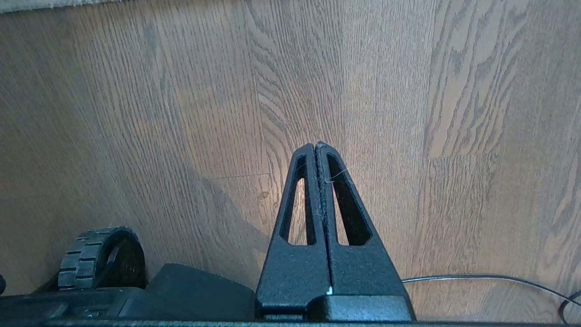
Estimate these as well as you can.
3D dist point <433, 136> to the wheel at <97, 259>: 53.9 centimetres
real distance point <386, 82> to point <280, 29>: 16.8 centimetres
the wheel at <97, 259> camera depth: 42.7 centimetres
depth at point <180, 223>: 52.4 centimetres
camera range to point <433, 136>: 45.1 centimetres
point <529, 45> distance from lens: 40.2 centimetres
